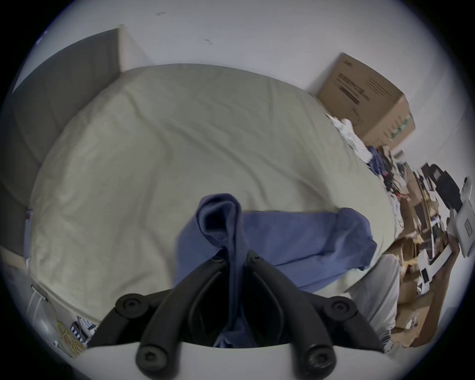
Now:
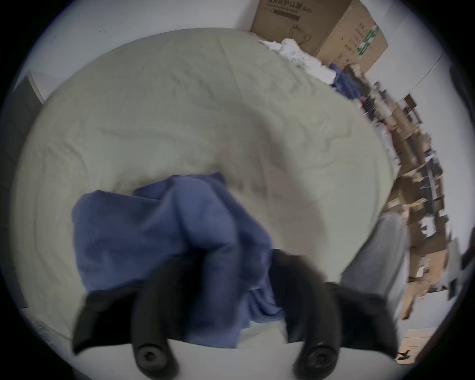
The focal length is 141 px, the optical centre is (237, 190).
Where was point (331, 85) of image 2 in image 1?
[367, 164]
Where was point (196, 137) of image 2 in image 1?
[318, 193]
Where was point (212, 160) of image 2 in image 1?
[324, 207]
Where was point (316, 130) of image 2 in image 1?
[357, 200]
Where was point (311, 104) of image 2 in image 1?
[357, 182]
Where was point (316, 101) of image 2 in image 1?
[359, 179]
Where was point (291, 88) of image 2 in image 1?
[348, 169]
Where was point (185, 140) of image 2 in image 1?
[314, 193]
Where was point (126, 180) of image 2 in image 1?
[291, 204]
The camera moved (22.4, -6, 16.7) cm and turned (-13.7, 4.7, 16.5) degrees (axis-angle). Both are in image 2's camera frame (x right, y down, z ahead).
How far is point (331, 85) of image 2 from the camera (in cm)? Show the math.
Match in image 1: (367, 164)
Lens distortion: too large to triangulate
Depth by eye ≈ 37.7 cm
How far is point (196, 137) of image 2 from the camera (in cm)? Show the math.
Match in image 1: (318, 193)
Lens distortion: too large to triangulate
Depth by eye ≈ 17.3 cm
